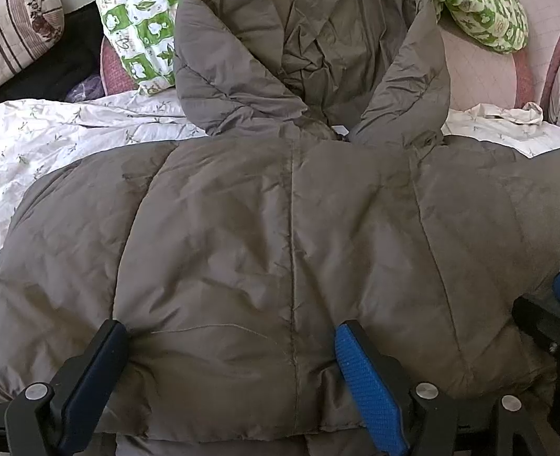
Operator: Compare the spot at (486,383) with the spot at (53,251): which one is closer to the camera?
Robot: The spot at (486,383).
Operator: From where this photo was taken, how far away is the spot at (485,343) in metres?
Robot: 0.107 m.
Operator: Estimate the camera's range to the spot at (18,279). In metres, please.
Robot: 0.109 m.
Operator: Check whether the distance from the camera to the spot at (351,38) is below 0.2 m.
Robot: No.
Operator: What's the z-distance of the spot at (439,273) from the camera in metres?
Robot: 0.134 m.
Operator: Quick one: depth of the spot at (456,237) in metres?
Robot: 0.149 m.
